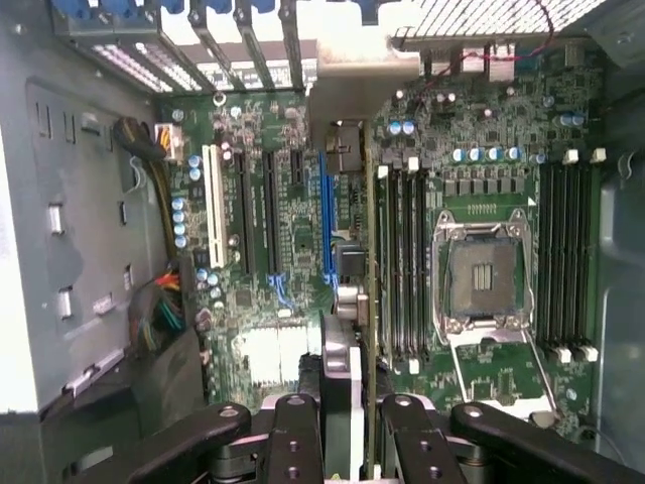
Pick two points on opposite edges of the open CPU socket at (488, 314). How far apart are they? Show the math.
True size ≈ 7.8 cm
Edges: (433, 322), (532, 308)
Apparent size = √((532 - 433)² + (322 - 308)²) = 100 px
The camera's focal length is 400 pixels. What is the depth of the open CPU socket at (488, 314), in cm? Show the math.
Depth = focal length · true size / apparent size = 400 · 7.8 / 100 = 31.2 cm
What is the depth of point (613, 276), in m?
0.290
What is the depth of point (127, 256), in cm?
24.0
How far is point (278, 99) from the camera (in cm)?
28.6
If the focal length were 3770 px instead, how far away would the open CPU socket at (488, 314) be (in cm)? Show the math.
Depth = focal length · true size / apparent size = 3770 · 7.8 / 100 = 294.1 cm
